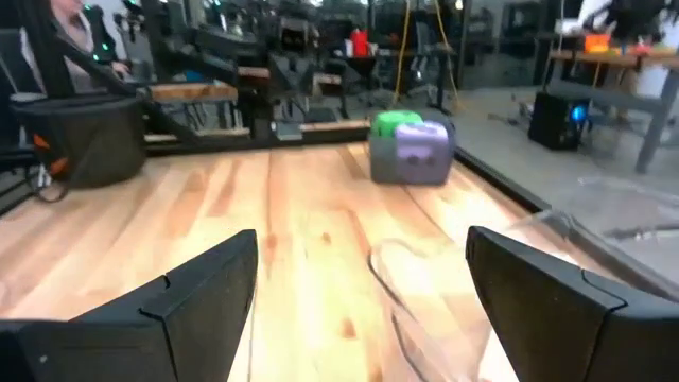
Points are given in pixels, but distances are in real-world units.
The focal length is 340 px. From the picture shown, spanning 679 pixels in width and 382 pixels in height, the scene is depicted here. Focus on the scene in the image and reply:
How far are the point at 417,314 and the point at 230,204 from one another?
32.0 centimetres

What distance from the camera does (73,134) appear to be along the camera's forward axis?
0.515 meters

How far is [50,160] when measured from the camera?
53.6cm

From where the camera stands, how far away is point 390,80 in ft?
13.985

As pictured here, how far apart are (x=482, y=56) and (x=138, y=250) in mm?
5123

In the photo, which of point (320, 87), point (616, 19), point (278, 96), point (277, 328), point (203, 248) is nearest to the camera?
point (277, 328)

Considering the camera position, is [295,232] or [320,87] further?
[320,87]

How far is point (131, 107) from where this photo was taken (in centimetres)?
56.5

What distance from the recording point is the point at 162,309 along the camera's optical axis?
6.0 centimetres

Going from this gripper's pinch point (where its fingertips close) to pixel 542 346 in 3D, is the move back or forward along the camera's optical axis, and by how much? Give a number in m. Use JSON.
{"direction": "back", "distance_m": 0.035}

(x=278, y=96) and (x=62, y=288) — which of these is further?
(x=278, y=96)

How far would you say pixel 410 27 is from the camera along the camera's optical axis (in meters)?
4.242

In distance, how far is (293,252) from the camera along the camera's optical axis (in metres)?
0.404

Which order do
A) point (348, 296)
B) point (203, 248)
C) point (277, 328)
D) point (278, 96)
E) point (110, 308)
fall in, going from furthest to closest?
point (278, 96)
point (203, 248)
point (348, 296)
point (277, 328)
point (110, 308)

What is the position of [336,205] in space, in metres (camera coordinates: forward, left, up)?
(0.507, 0.000, -0.026)

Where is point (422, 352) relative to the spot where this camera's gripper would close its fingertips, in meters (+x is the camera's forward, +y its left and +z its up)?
(0.171, -0.059, -0.116)

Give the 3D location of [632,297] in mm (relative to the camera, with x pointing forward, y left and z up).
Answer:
(63, -54, -20)

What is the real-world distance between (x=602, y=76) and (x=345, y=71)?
3556mm

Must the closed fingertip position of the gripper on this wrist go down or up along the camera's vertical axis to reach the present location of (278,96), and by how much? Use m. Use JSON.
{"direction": "up", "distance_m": 0.163}

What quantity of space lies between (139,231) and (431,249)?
37.2 cm

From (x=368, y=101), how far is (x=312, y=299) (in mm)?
4050

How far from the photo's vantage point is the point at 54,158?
1.741ft

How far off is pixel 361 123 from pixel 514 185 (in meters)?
0.399

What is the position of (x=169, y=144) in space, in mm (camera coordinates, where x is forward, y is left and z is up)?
(720, 352, 89)

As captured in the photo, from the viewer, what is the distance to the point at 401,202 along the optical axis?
513mm

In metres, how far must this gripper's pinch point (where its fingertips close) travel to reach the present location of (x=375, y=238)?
0.323

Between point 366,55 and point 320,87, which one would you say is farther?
point 366,55
